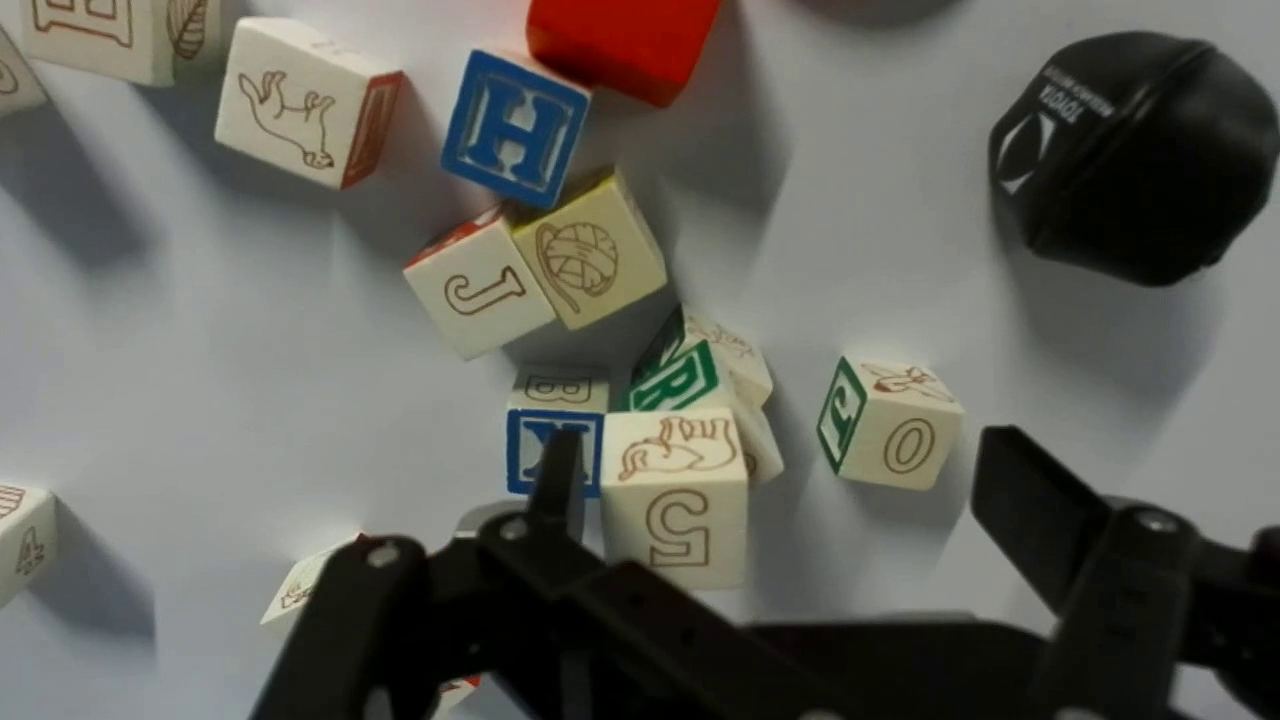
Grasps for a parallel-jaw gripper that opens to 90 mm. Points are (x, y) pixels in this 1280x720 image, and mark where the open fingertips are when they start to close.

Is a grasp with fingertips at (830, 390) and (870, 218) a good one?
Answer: No

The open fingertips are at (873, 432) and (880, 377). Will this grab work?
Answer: No

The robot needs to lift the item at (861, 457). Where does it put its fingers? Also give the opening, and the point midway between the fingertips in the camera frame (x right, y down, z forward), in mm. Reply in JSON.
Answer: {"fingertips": [[846, 484], [896, 316]], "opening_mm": 61, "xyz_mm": [71, 13, 232]}

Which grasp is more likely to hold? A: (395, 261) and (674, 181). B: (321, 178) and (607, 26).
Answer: A

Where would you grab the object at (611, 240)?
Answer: [[397, 270], [654, 146]]

